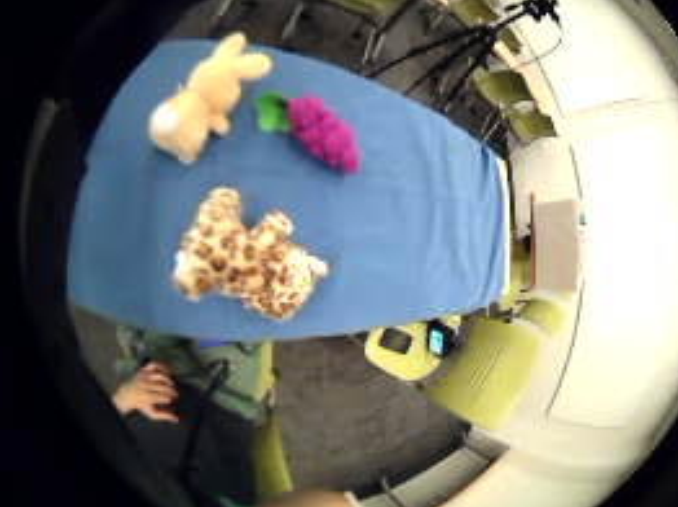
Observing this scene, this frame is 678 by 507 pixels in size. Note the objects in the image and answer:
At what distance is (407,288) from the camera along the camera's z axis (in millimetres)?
332

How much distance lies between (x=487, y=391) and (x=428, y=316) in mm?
676

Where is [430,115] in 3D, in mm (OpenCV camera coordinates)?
(192, -310, 340)

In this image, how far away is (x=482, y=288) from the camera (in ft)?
1.365

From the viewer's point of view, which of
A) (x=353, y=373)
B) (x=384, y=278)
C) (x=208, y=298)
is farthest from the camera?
(x=353, y=373)

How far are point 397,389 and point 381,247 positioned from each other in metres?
1.596

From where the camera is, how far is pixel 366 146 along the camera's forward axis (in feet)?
0.957

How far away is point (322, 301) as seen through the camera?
28.0cm

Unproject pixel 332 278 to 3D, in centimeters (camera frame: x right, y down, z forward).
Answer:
(-1.0, 3.6, 28.4)

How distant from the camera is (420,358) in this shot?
2.585ft

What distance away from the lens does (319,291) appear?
0.914 ft

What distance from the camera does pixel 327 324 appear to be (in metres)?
0.287

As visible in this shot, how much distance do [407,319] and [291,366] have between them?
1113 mm

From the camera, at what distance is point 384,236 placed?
0.310m

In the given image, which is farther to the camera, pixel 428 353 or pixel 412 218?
pixel 428 353

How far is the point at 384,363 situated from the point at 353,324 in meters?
0.566

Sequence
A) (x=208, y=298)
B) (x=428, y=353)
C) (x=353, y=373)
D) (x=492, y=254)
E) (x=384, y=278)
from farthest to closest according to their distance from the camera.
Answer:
(x=353, y=373)
(x=428, y=353)
(x=492, y=254)
(x=384, y=278)
(x=208, y=298)

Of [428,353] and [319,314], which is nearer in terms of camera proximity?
[319,314]

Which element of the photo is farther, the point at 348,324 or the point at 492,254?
the point at 492,254

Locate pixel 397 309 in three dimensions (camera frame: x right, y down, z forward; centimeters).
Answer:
(10.1, 10.0, 32.8)

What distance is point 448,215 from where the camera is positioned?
0.360 meters

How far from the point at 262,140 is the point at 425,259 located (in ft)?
1.089

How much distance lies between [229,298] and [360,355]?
1.257 metres
